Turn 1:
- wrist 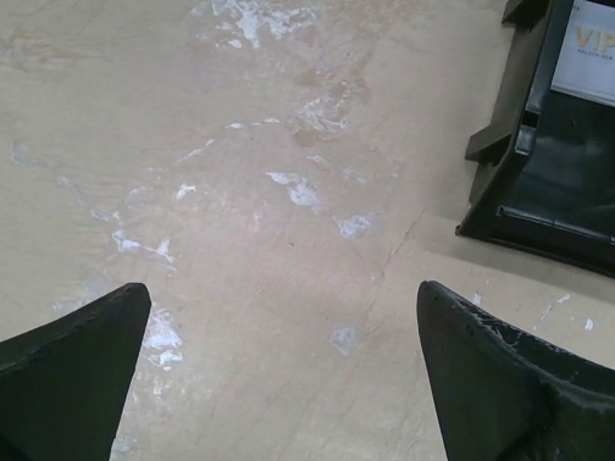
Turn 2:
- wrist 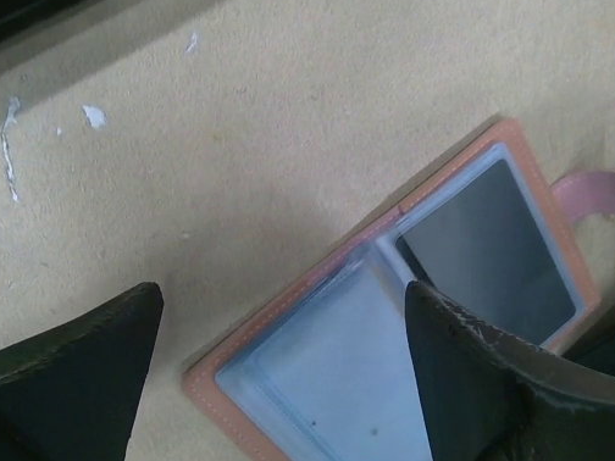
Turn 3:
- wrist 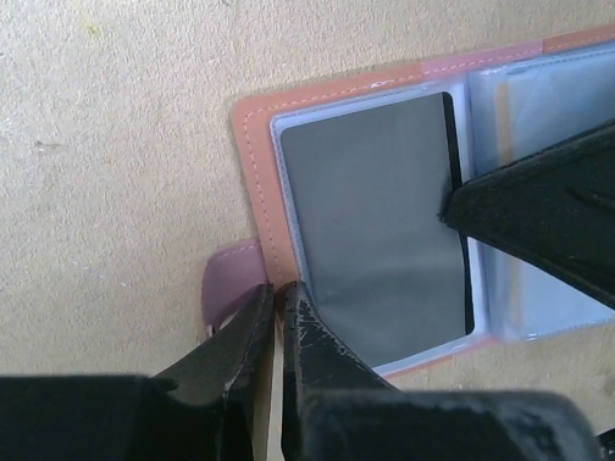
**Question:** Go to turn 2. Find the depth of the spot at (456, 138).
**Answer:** 18.0 centimeters.

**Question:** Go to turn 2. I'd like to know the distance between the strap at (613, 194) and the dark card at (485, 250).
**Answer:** 5.6 centimeters.

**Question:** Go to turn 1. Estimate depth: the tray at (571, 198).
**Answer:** 29.2 centimeters.

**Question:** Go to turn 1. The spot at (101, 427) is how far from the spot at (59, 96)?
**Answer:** 25.0 centimeters.

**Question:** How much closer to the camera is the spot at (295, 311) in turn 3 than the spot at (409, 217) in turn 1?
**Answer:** 17.8 centimeters.

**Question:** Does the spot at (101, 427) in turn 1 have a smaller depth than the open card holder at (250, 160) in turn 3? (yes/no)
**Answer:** Yes.

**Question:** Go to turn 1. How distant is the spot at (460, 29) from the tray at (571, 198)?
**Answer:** 12.7 centimeters.

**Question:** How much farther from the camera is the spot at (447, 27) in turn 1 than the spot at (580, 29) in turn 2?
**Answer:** 11.2 centimeters.

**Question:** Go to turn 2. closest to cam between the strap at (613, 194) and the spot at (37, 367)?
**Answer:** The spot at (37, 367).

